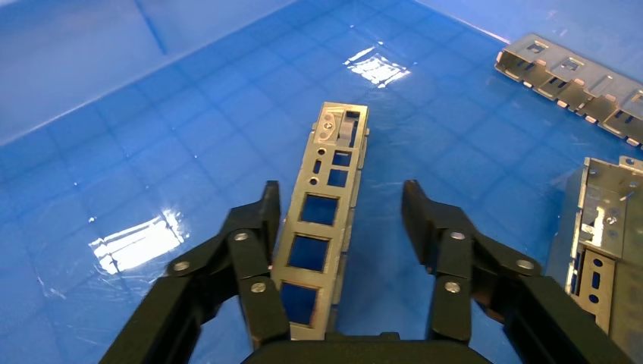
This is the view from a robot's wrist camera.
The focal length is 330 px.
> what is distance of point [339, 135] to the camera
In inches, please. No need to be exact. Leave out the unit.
7
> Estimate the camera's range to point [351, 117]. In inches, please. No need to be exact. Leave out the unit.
7
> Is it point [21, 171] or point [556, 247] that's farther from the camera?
point [21, 171]
